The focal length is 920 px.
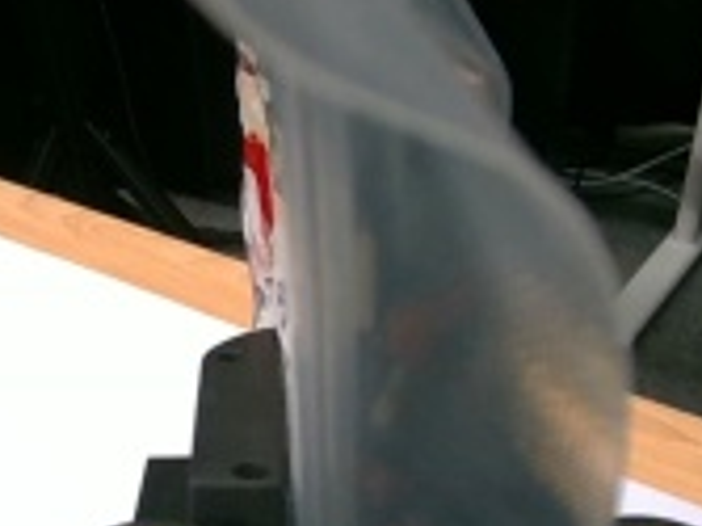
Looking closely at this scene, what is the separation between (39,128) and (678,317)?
46.24 inches

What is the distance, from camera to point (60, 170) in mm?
1673

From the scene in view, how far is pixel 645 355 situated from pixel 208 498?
151.8cm

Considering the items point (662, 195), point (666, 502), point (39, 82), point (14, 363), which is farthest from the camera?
point (662, 195)

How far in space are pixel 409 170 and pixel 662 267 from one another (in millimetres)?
1684

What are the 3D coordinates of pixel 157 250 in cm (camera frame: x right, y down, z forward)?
(-12.5, -0.8, 58.5)

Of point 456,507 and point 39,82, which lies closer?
point 456,507

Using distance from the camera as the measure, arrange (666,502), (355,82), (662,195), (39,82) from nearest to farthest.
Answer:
(355,82), (666,502), (39,82), (662,195)

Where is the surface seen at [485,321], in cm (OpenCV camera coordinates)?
(0.9, 0.4, 6.5)

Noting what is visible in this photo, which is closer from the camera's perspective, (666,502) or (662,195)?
(666,502)

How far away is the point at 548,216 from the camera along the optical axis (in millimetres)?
64

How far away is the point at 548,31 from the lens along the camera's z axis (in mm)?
1640

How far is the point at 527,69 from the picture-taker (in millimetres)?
1707

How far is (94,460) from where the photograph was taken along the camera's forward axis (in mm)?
416

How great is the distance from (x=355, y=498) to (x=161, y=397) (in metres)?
0.400

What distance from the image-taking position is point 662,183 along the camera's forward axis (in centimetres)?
193.7

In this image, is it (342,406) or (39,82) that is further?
(39,82)

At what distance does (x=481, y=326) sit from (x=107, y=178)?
169.9cm

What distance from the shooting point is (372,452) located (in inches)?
2.64

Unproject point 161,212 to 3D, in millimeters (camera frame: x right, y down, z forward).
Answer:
(-348, -91, 1663)

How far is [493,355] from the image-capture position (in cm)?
6.6

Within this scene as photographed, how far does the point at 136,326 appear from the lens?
1.654 ft

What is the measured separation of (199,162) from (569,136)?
73.5 cm
